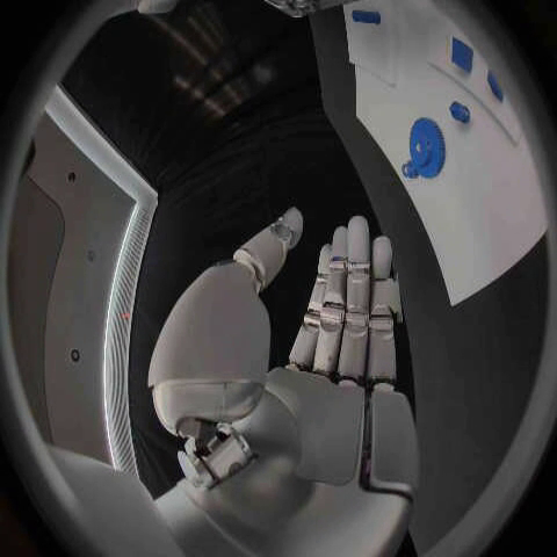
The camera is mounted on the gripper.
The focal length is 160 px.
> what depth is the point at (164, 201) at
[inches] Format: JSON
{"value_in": 51.5}
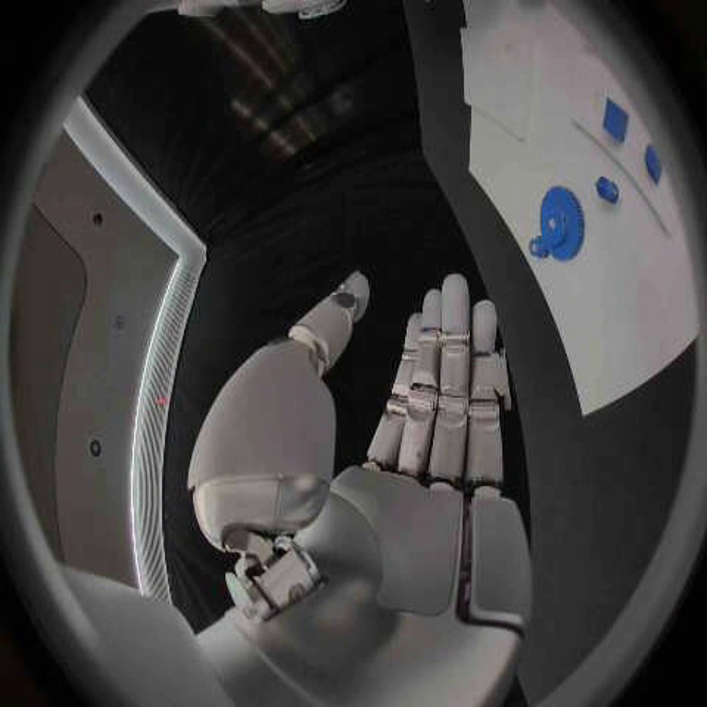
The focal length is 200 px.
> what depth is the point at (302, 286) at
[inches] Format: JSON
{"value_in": 40.5}
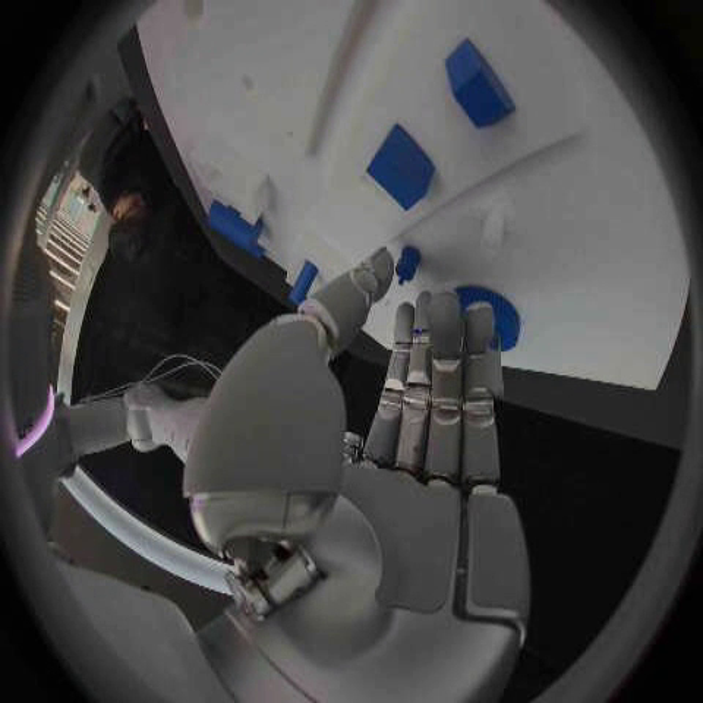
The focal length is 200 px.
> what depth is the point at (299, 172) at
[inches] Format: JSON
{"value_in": 4.2}
